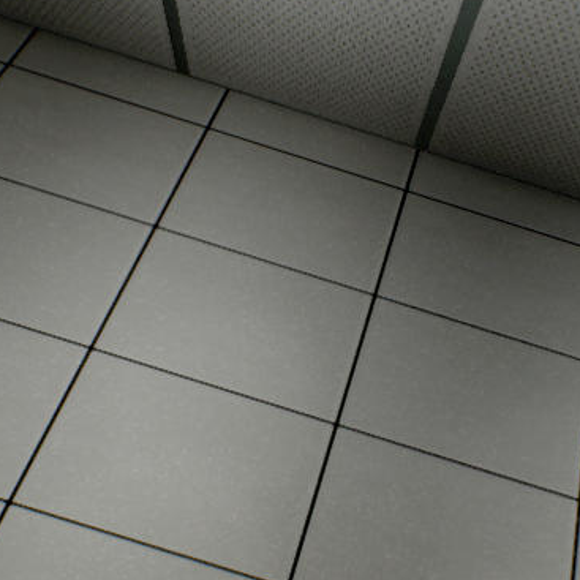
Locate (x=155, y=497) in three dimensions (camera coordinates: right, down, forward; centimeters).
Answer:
(-38, 60, 146)

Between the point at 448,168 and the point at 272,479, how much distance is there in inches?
55.0

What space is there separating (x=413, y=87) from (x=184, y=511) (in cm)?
161

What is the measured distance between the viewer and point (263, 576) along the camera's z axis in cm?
136

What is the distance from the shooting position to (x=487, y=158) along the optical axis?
6.53 ft

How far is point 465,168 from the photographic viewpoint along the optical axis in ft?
6.78

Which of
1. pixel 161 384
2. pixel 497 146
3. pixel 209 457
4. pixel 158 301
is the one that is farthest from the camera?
pixel 497 146

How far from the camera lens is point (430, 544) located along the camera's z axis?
1.40 meters

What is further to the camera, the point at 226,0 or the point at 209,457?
the point at 226,0

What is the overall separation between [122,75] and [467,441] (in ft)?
6.35

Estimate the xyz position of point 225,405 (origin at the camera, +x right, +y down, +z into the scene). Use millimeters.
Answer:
(-197, 368, 1589)

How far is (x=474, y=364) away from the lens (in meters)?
1.67

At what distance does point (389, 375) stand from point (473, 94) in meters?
1.02

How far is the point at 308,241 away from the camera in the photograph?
1.88 metres

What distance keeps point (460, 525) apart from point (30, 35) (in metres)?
2.47

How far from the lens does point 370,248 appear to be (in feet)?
6.14

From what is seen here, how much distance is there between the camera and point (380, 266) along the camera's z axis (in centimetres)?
184

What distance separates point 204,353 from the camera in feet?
5.48

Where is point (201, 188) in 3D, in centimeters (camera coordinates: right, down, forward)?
(-31, -36, 197)

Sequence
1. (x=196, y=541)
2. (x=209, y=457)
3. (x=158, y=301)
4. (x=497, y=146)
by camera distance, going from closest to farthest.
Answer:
1. (x=196, y=541)
2. (x=209, y=457)
3. (x=158, y=301)
4. (x=497, y=146)

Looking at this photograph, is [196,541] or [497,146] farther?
[497,146]

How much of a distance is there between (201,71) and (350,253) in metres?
0.97

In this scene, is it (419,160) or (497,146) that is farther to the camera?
(419,160)
